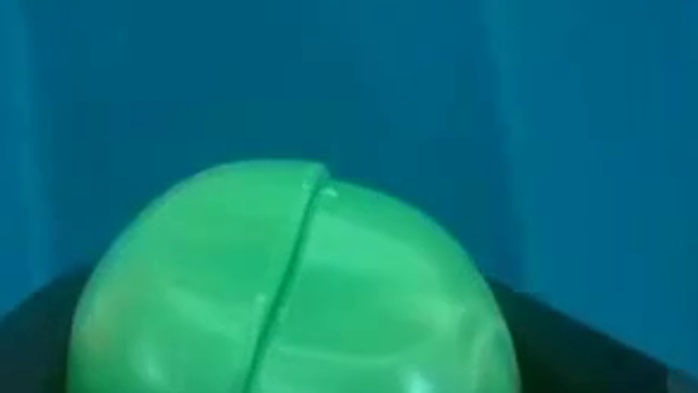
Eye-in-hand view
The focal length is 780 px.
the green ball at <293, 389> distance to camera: 6.8 centimetres
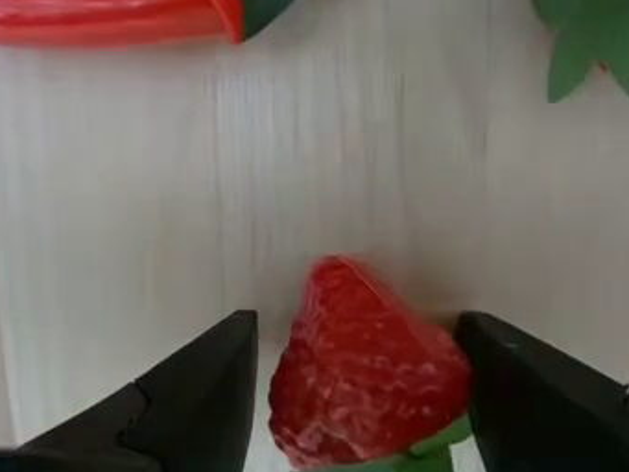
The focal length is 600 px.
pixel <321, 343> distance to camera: 8.8 centimetres
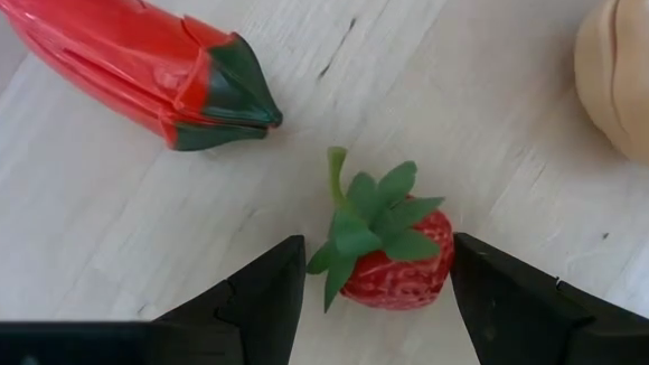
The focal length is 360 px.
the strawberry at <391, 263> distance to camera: 8.2 centimetres
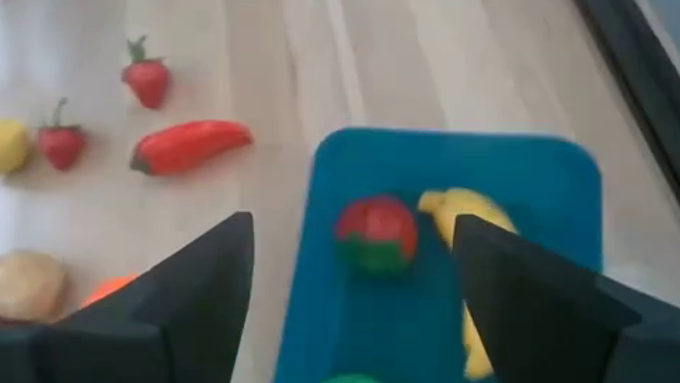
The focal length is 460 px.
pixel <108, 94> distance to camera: 36.0 centimetres
